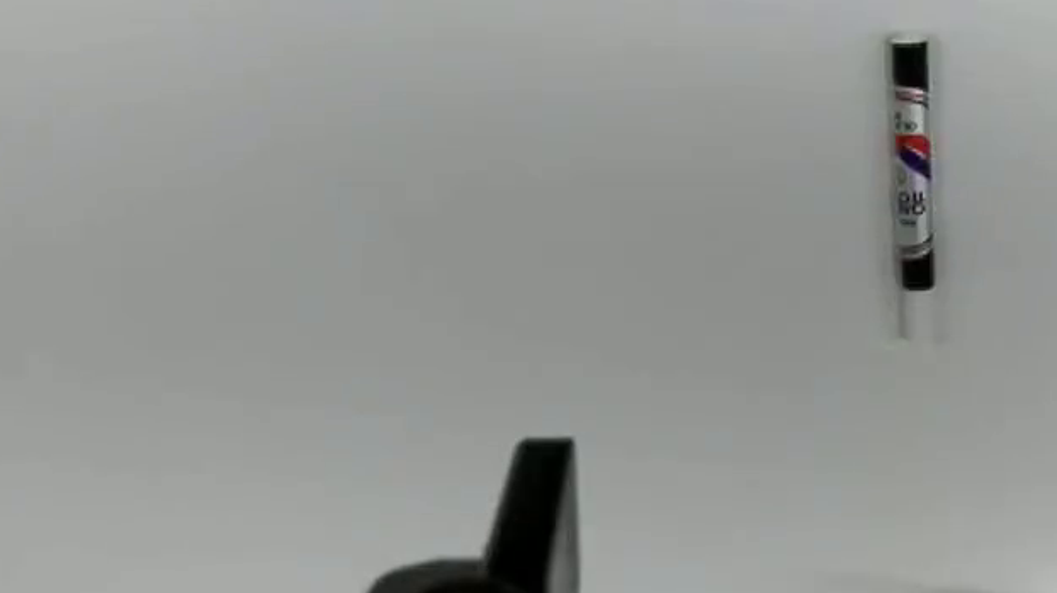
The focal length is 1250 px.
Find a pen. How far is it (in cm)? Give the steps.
Location: (908, 50)
Edges: (908, 36), (916, 336)
Apparent span = √((916 − 908)² + (336 − 36)²) = 300 px
Real span ≈ 14.0 cm
Depth = focal length × real span ÷ apparent span = 1250 × 14.0 ÷ 300 = 58.3 cm
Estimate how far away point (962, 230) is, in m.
0.585
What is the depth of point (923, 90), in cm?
55.2
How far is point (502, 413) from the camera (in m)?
0.633
